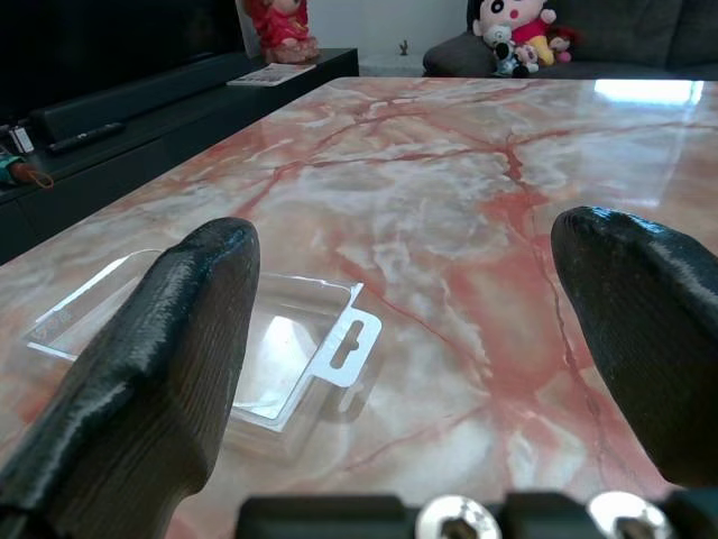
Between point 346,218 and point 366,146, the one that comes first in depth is point 346,218.
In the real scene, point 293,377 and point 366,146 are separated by 333 millimetres, point to point.
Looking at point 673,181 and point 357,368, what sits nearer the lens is point 357,368.
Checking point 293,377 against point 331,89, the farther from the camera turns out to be point 331,89.
